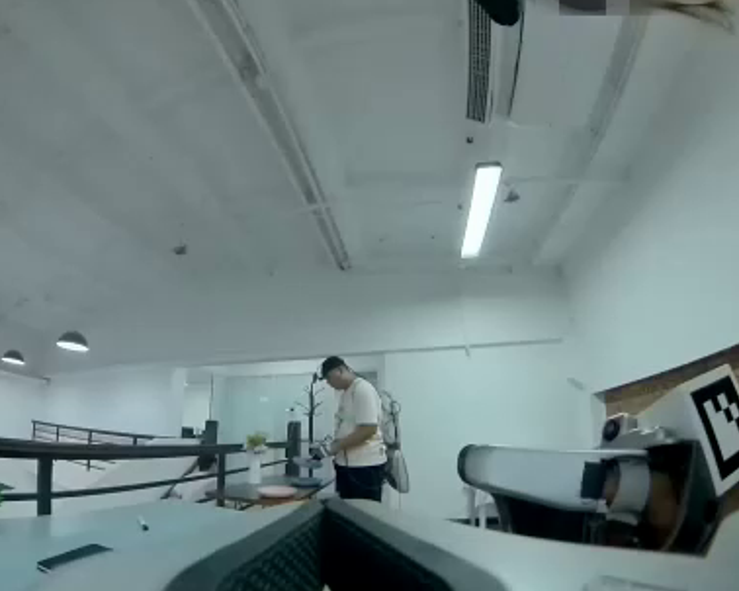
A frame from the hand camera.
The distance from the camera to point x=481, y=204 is 2.50 metres.
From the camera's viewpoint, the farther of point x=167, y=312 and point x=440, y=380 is point x=167, y=312.
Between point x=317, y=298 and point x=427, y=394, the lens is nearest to point x=427, y=394.
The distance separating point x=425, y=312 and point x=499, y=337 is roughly 1.00 metres.
